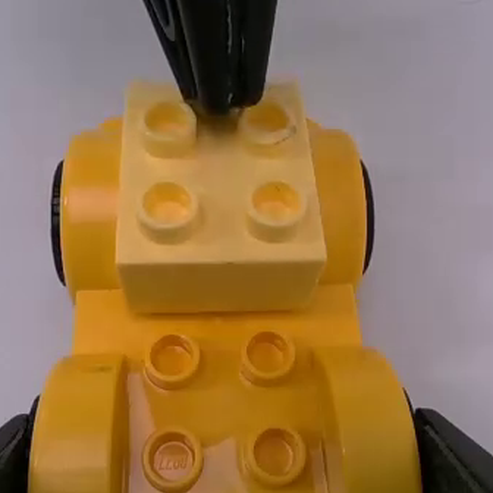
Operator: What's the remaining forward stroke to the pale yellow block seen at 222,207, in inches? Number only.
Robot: 0.5
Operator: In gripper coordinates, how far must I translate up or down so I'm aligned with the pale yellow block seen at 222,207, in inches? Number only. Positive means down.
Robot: -1.5
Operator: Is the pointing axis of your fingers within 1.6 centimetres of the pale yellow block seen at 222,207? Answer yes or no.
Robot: no
